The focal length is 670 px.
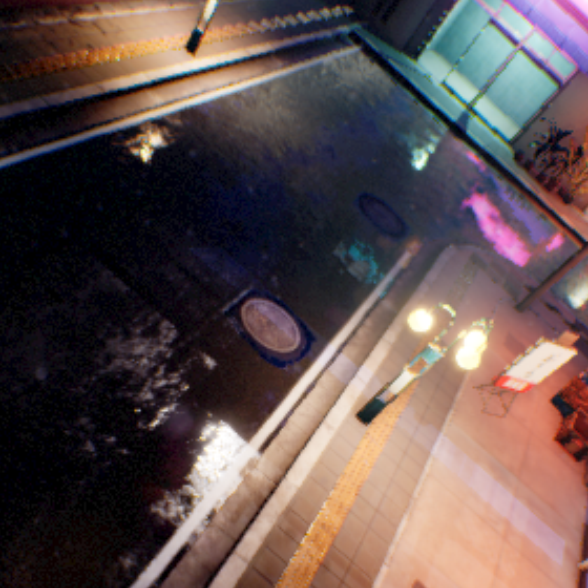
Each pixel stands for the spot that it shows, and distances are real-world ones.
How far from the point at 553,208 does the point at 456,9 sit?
7.74 metres

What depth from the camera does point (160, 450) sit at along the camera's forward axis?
769cm

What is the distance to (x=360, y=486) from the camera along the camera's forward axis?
876 centimetres

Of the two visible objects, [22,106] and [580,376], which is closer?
[22,106]

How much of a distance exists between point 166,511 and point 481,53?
23320mm

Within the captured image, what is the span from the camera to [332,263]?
1285 cm

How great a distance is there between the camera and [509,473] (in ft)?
35.8

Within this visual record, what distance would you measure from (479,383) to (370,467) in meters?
4.10

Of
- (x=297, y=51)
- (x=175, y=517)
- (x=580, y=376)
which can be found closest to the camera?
(x=175, y=517)

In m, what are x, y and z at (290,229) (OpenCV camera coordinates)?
(-0.06, -1.06, 12.84)

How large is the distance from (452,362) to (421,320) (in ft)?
13.2

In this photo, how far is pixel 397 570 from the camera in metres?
8.07

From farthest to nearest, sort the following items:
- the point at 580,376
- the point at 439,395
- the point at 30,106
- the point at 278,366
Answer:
the point at 580,376 → the point at 439,395 → the point at 30,106 → the point at 278,366

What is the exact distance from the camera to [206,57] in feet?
50.3

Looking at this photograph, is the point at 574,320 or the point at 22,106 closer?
the point at 22,106

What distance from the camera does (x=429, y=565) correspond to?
8.43m

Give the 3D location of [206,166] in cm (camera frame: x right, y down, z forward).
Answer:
(-157, -215, 1271)

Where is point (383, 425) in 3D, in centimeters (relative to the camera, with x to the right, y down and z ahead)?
(135, 203, 996)

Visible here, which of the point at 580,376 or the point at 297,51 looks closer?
the point at 580,376

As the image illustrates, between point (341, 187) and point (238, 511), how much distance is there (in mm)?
9108

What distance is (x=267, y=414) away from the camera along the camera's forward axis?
909 cm

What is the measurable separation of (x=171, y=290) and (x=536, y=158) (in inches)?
690

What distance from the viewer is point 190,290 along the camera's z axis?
1003 cm
